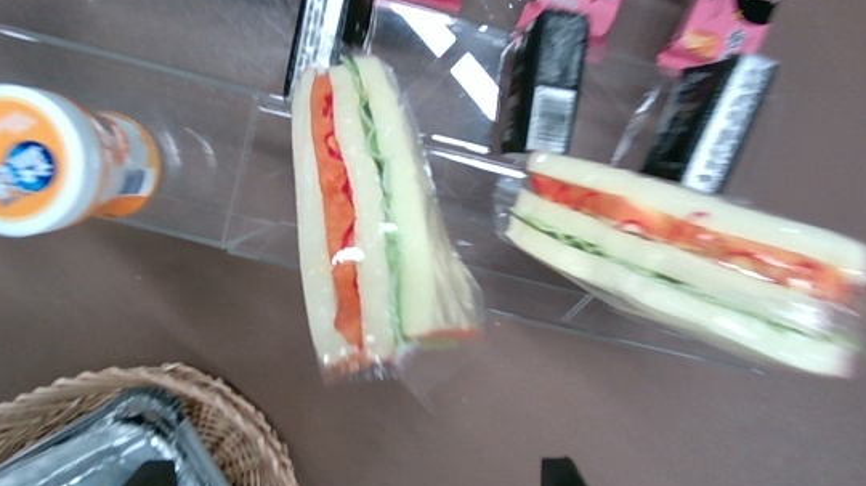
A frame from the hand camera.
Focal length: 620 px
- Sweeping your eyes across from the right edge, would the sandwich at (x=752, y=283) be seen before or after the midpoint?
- before
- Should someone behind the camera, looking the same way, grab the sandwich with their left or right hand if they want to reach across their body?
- left
